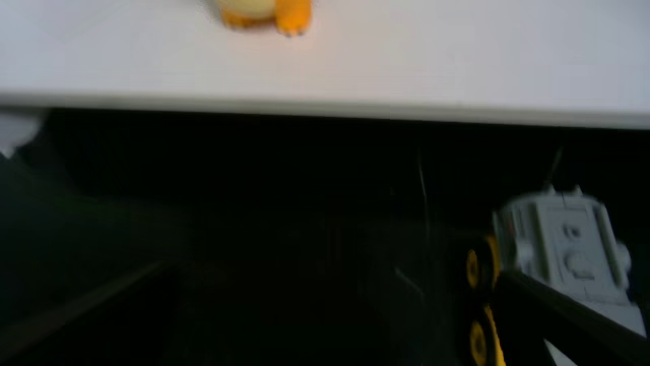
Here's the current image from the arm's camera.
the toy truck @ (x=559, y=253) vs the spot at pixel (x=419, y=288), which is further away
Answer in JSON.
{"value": "spot at pixel (x=419, y=288)"}
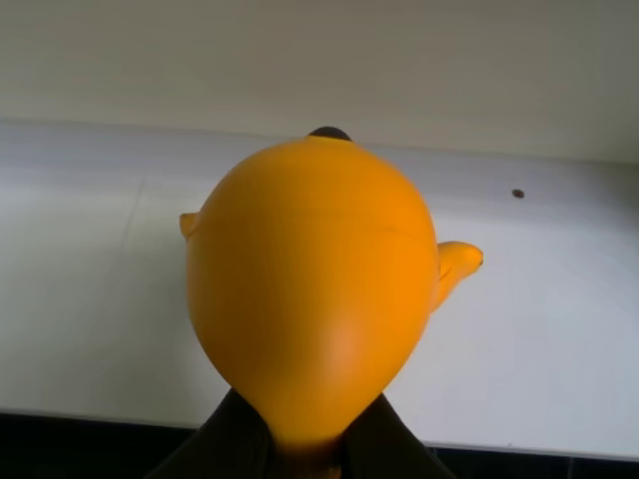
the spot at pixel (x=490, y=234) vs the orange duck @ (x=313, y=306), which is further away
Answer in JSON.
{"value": "spot at pixel (x=490, y=234)"}
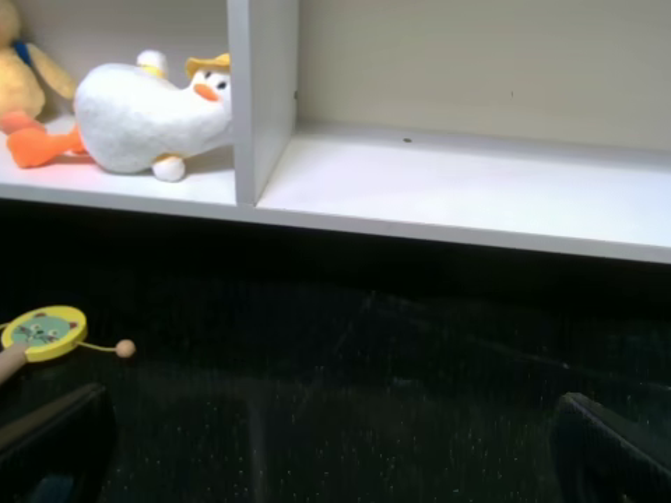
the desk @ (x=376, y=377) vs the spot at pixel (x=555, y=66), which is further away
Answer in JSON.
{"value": "spot at pixel (x=555, y=66)"}
